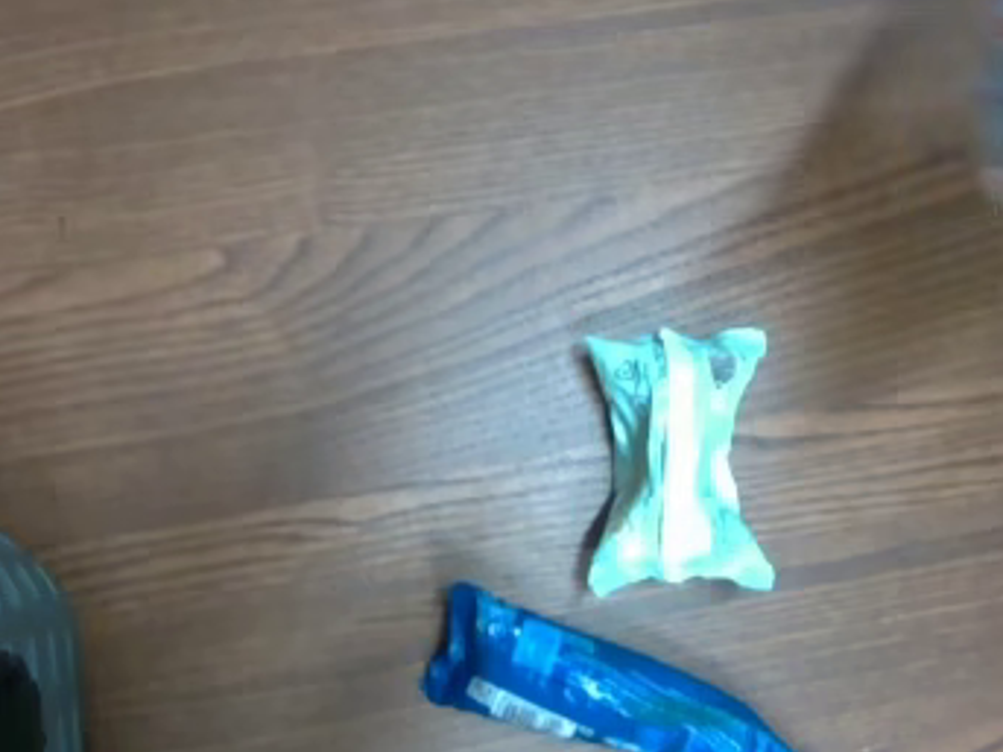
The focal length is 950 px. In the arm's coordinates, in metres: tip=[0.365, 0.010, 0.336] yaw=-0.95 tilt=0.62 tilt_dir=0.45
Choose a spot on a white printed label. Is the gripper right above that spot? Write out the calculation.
White printed label: pixel (507, 706)
Spot straight below the gripper: (433, 557)
Offset right in the image ≈ 0.032 m
Offset up in the image ≈ -0.061 m
Image right, in the arm's axes = (cos(yaw), sin(yaw)) = (cos(-0.95), sin(-0.95)) = (0.582, -0.813)
Image up, in the arm's axes = (-sin(yaw), cos(yaw)) = (0.813, 0.582)
Move = offset right · image right + offset up · image up = 0.032 · (0.582, -0.813) + (-0.061) · (0.813, 0.582) = (-0.031, -0.062) m
New position = tip + move = (0.365, 0.010) + (-0.031, -0.062) = (0.334, -0.052) m
Length of the move = √((-0.031)² + (-0.062)²) = 0.069 m
Lined up (within 0.02 m)? 0.069 ≥ 0.02, so no
